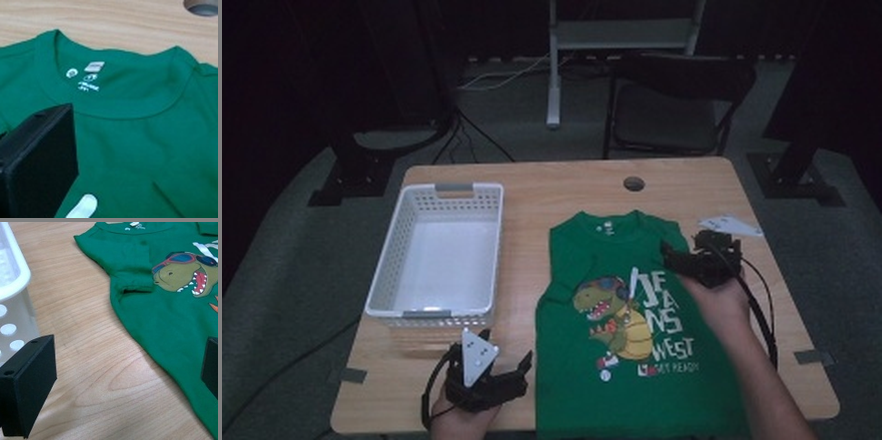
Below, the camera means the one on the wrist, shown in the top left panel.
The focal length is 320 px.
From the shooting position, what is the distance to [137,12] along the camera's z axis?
0.33 meters

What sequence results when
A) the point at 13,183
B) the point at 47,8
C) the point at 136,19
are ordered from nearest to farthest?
the point at 13,183 < the point at 136,19 < the point at 47,8

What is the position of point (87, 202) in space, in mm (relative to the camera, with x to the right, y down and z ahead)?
(-12, 58, 203)

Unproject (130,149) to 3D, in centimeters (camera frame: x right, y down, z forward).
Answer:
(1.6, 2.8, 22.3)

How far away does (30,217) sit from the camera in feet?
0.25

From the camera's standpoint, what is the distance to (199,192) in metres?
0.19

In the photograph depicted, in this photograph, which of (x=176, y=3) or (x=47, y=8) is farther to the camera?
(x=47, y=8)

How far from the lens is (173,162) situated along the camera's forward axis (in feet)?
0.69

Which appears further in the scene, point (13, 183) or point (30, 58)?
point (30, 58)

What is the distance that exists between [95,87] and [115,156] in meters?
0.07

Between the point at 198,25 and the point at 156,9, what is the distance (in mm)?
51

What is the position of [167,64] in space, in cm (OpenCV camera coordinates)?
(5.0, -3.8, 26.9)

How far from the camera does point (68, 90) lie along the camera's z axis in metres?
0.27

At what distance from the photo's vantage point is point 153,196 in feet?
0.65

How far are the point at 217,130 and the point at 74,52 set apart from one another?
0.495ft

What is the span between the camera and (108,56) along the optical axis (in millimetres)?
287

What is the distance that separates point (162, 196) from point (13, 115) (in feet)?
0.43

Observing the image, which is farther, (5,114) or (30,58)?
(30,58)

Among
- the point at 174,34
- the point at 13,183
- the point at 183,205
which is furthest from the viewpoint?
the point at 174,34

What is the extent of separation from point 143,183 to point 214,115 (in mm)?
73

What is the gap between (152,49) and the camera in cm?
29.2

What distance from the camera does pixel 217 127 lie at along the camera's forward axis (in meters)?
0.22

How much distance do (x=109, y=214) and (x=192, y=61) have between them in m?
0.14
